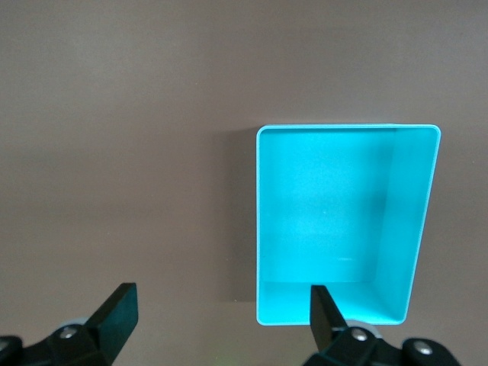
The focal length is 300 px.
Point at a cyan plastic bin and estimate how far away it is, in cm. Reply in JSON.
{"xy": [343, 192], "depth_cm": 51.6}
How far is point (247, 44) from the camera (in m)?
0.45
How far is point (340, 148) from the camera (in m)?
0.49
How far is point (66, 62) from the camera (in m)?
0.46
